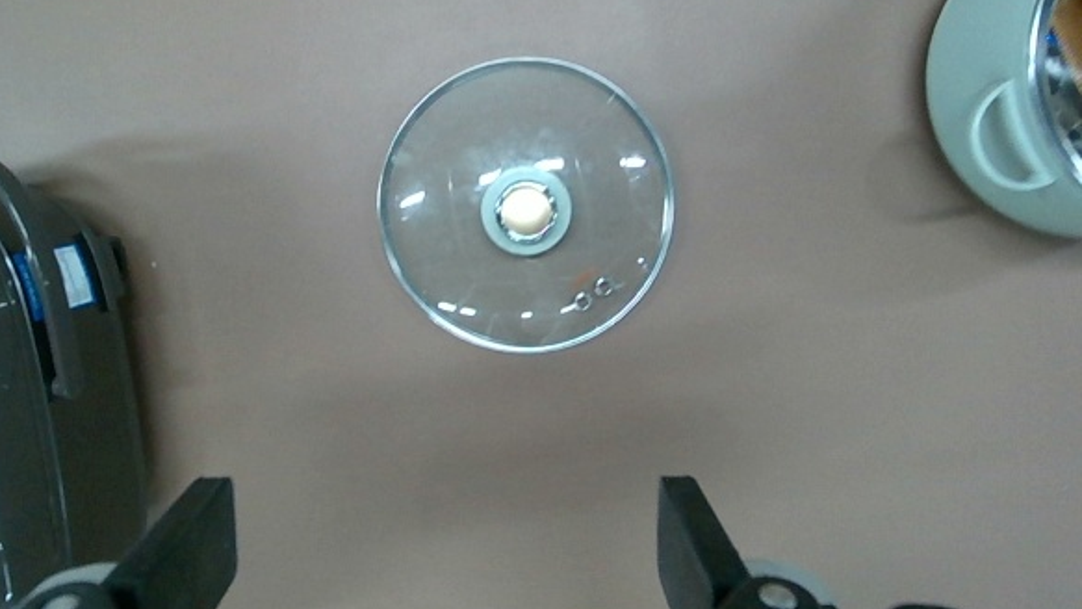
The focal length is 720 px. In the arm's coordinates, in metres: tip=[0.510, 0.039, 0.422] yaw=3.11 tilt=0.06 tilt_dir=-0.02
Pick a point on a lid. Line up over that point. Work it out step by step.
Lid: at (526, 203)
Where the gripper would land: (511, 254)
Gap right in the image ~ 0.013 m
Gap up in the image ~ 0.042 m
Image right, in the arm's axes = (cos(yaw), sin(yaw)) = (cos(3.11), sin(3.11)) = (-1.000, 0.032)
Image up, in the arm's axes = (-sin(yaw), cos(yaw)) = (-0.032, -1.000)
Move = gap right * image right + gap up * image up = 0.013 * (-1.000, 0.032) + 0.042 * (-0.032, -1.000) = (-0.014, -0.042) m
Target = tip + move = (0.510, 0.039) + (-0.014, -0.042) = (0.496, -0.003) m
Distance to move = sqrt((-0.014)**2 + (-0.042)**2) = 0.044 m
Lined up before moving (within 0.02 m)? 0.044 >= 0.02, so no
